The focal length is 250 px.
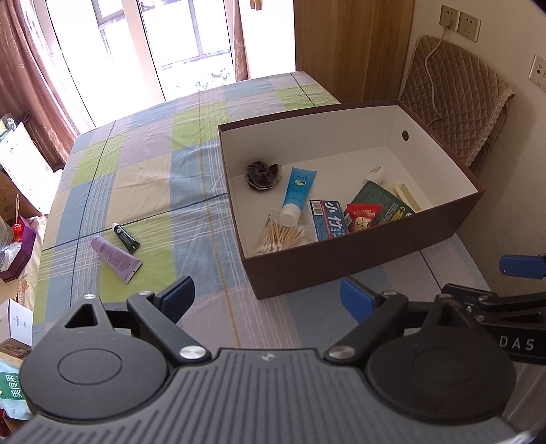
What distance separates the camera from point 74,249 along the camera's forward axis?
0.400 m

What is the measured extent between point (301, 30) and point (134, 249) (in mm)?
764

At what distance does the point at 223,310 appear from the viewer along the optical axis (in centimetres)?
32.6

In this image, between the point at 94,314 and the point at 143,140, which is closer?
the point at 94,314

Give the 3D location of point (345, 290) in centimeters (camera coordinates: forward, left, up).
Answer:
(13.4, -4.4, -4.1)

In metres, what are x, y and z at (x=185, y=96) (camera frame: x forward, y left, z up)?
(0.711, 0.259, 0.385)

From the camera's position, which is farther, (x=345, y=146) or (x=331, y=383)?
(x=345, y=146)

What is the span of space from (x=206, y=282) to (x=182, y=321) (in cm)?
6.7

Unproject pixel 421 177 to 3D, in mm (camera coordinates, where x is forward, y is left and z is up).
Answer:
(409, -286, 75)

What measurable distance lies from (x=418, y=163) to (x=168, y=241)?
1.537ft

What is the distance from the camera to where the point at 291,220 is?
36.8 cm

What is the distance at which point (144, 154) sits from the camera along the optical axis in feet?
1.798

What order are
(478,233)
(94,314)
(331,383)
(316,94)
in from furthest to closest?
(478,233)
(316,94)
(94,314)
(331,383)

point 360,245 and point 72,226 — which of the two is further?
point 72,226

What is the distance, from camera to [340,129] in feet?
1.437

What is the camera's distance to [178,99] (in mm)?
700

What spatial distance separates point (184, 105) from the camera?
67.2cm

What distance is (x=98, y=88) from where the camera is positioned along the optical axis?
1435mm

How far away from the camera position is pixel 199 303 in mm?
333

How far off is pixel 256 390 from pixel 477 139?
861 millimetres

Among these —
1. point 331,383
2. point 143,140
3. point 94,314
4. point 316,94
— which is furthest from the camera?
point 316,94

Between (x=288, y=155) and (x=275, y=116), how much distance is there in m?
0.091

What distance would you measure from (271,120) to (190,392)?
1.319 ft
